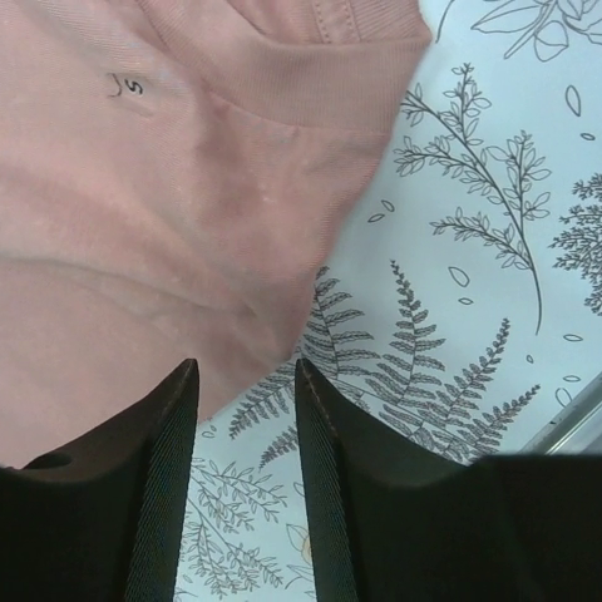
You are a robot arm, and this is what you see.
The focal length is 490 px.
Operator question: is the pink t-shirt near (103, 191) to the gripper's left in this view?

yes

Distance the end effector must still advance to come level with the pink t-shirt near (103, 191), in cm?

Counting only the direction the gripper points, the pink t-shirt near (103, 191) is ahead of the jaw tips by 6.2 cm.

